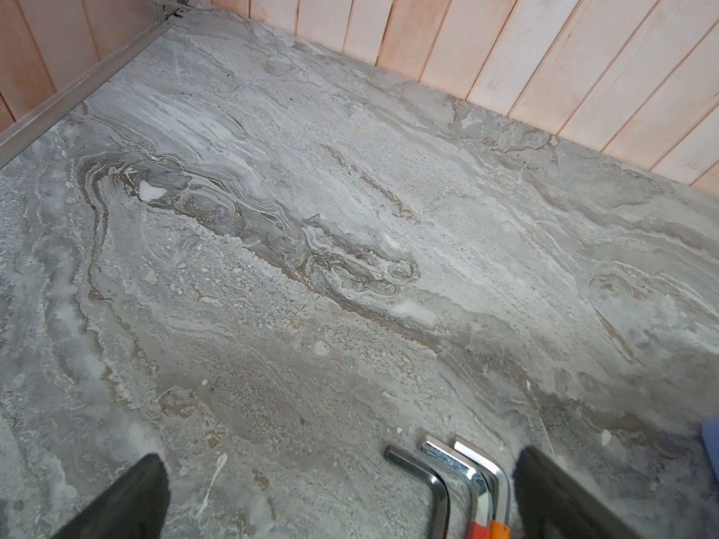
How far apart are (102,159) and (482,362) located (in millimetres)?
342

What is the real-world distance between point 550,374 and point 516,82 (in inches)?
14.92

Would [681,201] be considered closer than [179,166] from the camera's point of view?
No

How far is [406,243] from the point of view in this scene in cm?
32.2

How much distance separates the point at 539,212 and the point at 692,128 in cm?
29.0

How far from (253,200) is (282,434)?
17.9cm

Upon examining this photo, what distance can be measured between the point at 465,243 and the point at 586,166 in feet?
0.828

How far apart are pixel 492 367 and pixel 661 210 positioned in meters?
0.361

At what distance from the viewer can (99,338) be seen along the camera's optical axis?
0.213 m

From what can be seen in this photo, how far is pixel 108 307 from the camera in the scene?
0.224 metres

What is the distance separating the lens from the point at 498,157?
432 mm

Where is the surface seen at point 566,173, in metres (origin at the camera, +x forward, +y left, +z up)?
(0.452, -0.253, 0.110)

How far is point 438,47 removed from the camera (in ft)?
1.571

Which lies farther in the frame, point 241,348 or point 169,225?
point 169,225

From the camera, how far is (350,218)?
0.319 m

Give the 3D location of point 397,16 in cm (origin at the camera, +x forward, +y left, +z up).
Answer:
(46.2, -4.8, 30.7)

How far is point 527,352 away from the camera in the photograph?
294mm

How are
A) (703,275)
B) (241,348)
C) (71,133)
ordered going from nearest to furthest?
(241,348), (71,133), (703,275)

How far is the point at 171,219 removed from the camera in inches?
10.65

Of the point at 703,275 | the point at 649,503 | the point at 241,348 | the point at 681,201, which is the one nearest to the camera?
the point at 241,348

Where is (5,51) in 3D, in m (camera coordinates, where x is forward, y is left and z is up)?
(0.306, 0.325, 0.187)

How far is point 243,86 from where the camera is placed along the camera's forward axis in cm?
38.1

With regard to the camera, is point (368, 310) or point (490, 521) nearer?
point (490, 521)
